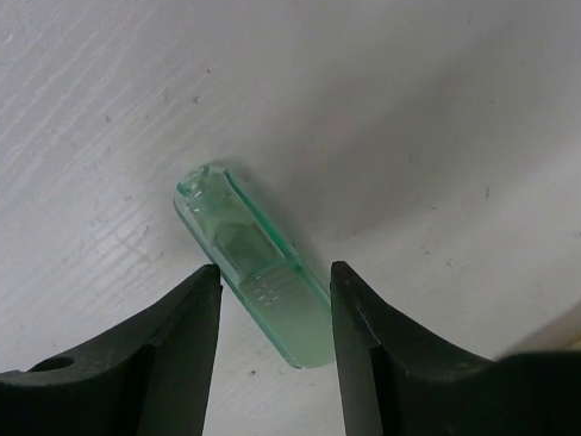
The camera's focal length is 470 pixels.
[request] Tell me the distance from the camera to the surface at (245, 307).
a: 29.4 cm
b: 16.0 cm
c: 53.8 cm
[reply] b
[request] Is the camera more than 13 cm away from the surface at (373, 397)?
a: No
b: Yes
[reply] a
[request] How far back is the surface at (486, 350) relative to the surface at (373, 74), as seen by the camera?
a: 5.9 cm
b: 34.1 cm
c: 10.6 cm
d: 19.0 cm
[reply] a
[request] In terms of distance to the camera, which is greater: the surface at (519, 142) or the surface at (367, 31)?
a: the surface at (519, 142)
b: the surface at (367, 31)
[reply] a
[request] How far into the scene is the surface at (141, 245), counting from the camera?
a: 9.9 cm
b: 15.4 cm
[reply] b
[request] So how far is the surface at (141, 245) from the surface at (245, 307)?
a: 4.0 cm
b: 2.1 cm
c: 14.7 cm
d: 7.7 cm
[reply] a
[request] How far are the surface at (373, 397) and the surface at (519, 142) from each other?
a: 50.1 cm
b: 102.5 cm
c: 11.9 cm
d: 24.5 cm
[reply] c
